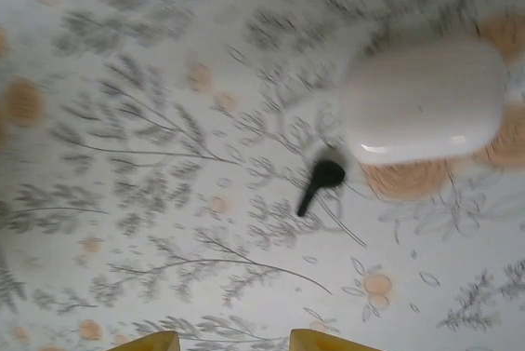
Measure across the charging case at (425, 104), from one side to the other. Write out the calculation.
True span ≈ 4.3 cm
Edge pixels: (419, 47), (431, 158)
Span in pixels = √((431 - 419)² + (158 - 47)²) = 112 px
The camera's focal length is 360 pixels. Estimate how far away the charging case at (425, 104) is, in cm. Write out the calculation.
Depth = focal length × true span / span in pixels = 360 × 4.3 / 112 = 13.8 cm
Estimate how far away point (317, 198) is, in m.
0.18
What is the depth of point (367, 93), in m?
0.15
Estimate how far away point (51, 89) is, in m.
0.21
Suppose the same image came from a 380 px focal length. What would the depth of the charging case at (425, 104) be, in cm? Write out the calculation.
Depth = focal length × true span / span in pixels = 380 × 4.3 / 112 = 14.6 cm
